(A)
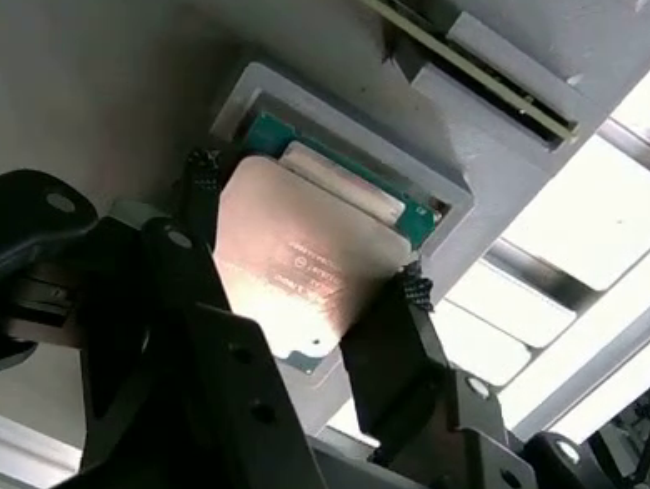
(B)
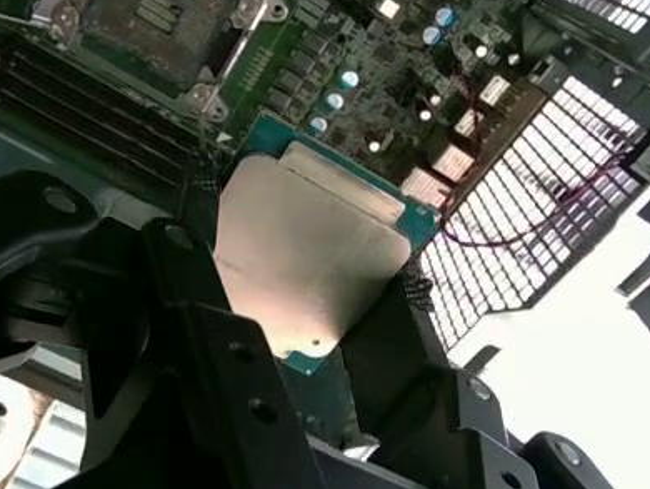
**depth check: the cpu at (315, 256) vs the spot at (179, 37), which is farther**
the spot at (179, 37)

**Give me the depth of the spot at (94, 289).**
99 mm

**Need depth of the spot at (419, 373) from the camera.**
128 mm

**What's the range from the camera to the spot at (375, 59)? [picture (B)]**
325 mm

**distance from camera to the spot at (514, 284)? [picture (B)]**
251 mm

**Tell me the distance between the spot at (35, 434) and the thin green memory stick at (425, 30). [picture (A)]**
171 mm

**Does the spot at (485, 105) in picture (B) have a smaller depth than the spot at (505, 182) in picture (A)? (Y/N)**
N

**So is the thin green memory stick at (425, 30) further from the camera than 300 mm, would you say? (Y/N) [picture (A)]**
N

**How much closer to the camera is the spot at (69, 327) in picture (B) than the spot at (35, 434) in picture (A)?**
104 mm

